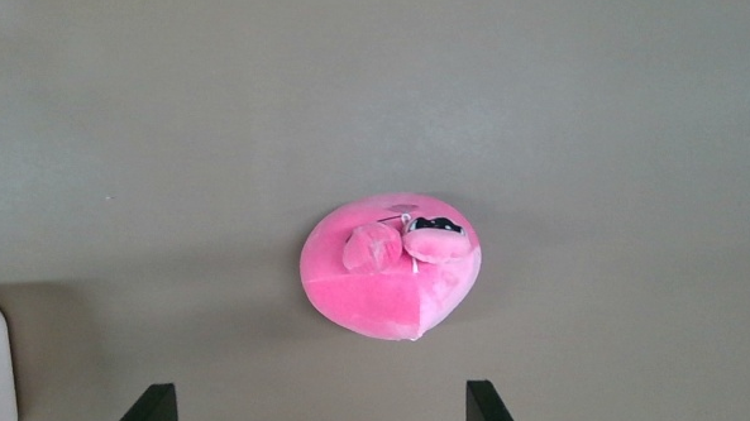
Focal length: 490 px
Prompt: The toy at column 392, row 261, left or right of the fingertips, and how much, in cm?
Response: It comes to 4.8 cm right.

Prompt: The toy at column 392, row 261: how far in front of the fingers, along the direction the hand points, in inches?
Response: Roughly 11.0 in.

